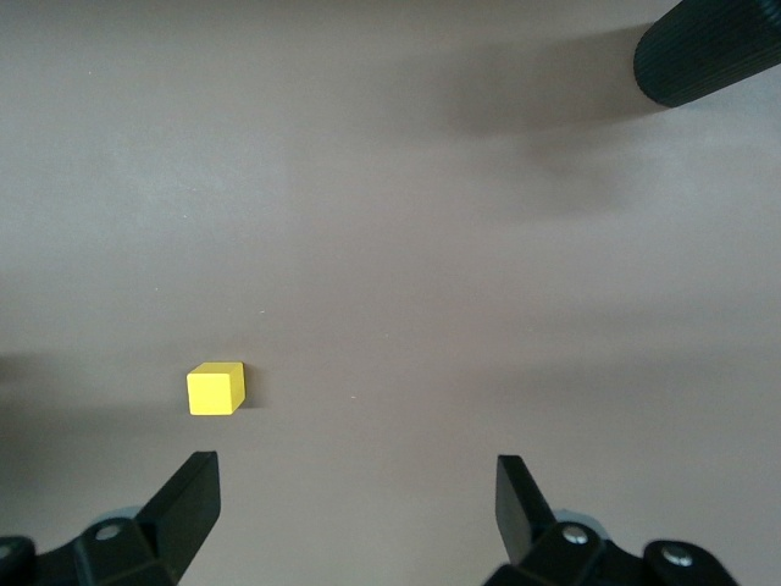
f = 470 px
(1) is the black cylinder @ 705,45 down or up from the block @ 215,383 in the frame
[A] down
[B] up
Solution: B
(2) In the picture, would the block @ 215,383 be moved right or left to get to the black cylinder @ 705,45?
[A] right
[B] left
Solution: A
